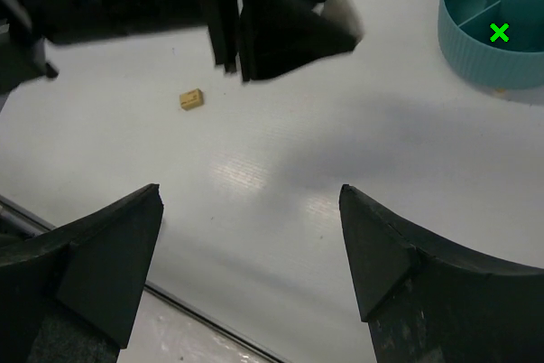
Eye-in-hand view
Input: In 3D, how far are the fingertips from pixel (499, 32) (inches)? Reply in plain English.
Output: About 13.6 in from pixel (499, 32).
